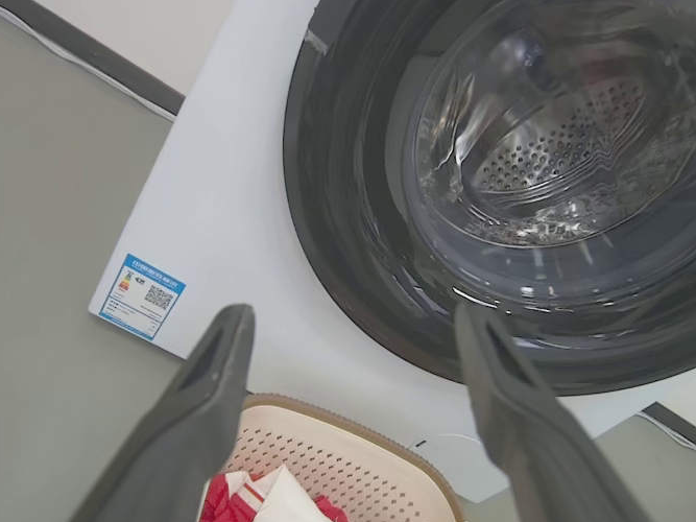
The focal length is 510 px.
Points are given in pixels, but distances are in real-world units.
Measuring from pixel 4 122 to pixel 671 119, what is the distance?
35.80 inches

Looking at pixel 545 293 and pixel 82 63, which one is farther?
pixel 82 63

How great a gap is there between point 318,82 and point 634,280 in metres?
0.376

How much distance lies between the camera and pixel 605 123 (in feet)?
1.548

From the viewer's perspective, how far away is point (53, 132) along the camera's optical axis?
868 mm

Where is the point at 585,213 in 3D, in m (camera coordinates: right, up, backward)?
(0.243, 0.048, -0.523)

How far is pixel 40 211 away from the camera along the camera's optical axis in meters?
0.741

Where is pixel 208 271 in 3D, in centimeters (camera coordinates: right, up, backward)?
(-15.8, -1.3, -58.7)

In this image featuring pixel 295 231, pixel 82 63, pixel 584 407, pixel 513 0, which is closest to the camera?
pixel 513 0

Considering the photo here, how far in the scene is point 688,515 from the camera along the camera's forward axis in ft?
4.249

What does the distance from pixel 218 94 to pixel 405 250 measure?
0.227 metres

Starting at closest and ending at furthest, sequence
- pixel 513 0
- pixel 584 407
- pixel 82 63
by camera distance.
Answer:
pixel 513 0, pixel 584 407, pixel 82 63

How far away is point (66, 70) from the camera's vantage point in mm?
1011

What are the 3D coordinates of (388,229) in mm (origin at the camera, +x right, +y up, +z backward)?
(39, 31, -505)

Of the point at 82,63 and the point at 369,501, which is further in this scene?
the point at 82,63

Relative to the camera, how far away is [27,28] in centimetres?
103.3

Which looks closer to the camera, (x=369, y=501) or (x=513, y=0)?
(x=513, y=0)

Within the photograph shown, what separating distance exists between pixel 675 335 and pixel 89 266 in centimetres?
73.0

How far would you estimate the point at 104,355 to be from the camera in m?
0.643

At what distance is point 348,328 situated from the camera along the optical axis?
598mm

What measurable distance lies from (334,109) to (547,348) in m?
0.336

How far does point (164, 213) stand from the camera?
55.5 centimetres

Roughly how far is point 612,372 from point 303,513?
0.361 meters
